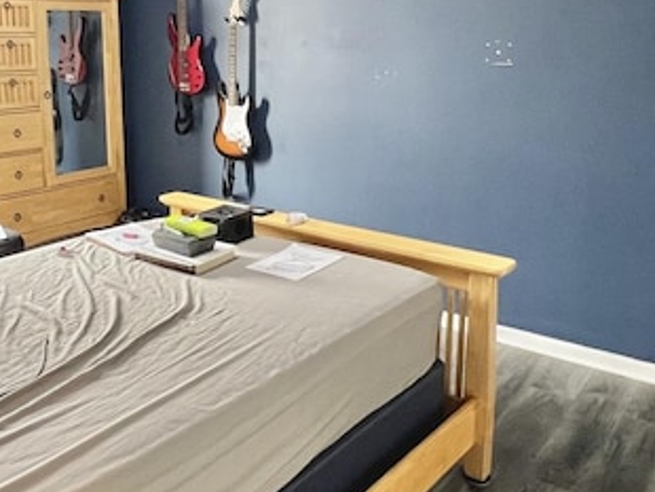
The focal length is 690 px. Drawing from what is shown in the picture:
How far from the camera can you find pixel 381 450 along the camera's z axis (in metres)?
1.96

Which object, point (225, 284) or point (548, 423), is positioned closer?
point (225, 284)

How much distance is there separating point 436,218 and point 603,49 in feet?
3.57

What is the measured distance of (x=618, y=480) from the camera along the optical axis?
2.47 m

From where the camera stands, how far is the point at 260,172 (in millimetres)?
4121

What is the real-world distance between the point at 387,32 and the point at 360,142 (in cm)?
59

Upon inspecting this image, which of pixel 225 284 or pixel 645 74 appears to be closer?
pixel 225 284

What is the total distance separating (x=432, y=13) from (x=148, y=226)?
1707 mm

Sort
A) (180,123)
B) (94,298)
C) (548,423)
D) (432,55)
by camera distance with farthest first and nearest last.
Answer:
(180,123), (432,55), (548,423), (94,298)

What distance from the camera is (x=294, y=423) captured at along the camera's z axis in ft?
5.28

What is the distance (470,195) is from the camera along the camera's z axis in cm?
341

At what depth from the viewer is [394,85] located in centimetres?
348

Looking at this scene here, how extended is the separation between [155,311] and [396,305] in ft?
2.19

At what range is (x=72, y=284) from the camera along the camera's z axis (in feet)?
6.81

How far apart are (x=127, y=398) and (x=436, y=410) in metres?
1.08

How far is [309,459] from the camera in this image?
1.68 meters

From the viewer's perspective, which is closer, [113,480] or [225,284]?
[113,480]

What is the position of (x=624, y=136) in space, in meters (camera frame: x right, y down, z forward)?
(1.20, -0.46, 2.96)

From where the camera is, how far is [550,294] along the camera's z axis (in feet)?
10.8

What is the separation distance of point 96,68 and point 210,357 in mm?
3203

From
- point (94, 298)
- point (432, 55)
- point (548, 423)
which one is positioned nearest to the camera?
point (94, 298)

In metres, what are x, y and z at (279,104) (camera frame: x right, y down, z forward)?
(-0.28, -0.82, 3.92)

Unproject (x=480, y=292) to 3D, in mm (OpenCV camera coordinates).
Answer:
(451, 129, 2192)
